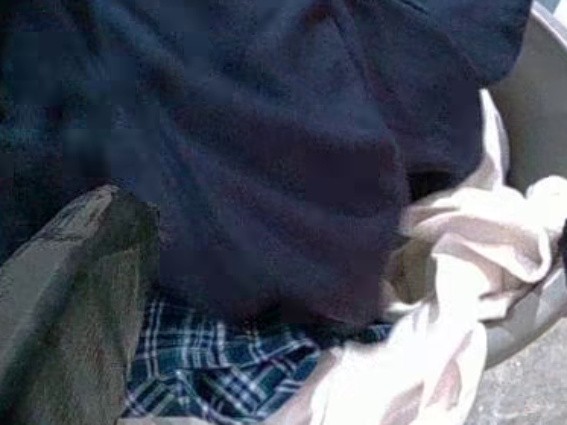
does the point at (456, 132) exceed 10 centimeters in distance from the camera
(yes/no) Yes
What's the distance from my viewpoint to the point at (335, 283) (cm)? 23.5 centimeters
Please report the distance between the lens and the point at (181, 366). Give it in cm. 25.3 centimeters
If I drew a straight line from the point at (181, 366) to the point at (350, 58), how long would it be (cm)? 14.1 centimeters
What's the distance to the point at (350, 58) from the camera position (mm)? 235 millimeters
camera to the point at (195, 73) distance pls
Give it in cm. 22.1 centimeters
